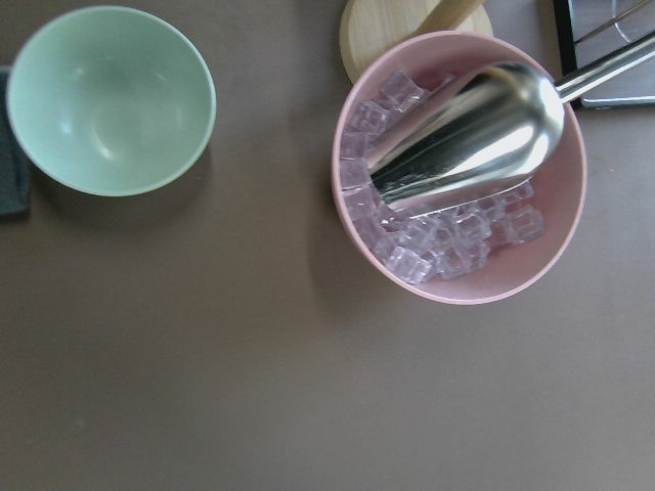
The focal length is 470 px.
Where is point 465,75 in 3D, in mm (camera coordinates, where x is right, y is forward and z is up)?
(102, 353, 126)

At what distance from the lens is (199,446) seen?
0.38 metres

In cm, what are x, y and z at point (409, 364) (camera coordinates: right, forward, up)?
(7.1, 41.6, -10.6)

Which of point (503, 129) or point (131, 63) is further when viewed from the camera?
point (131, 63)

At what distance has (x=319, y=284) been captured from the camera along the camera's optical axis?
40.4cm

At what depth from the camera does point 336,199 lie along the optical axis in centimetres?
33.3

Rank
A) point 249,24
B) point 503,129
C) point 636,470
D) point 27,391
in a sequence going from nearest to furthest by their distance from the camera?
point 503,129
point 27,391
point 249,24
point 636,470

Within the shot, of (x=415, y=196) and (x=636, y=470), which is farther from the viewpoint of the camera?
(x=636, y=470)

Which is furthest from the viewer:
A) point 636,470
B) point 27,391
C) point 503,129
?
point 636,470

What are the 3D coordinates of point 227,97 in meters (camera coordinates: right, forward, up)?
(-0.085, 0.398, 0.123)

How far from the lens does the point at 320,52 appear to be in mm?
416

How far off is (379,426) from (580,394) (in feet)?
0.66

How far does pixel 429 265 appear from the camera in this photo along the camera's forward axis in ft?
1.20

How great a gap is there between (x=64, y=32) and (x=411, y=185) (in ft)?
0.88

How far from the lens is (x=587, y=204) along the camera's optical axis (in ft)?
1.51

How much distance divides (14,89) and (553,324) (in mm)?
475

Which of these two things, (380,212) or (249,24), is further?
(249,24)

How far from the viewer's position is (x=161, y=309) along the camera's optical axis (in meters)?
0.38

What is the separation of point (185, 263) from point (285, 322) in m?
0.10

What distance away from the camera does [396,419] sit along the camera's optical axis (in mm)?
410

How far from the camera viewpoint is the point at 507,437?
0.43 m

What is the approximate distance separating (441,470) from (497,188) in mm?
249

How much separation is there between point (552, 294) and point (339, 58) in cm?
29.4
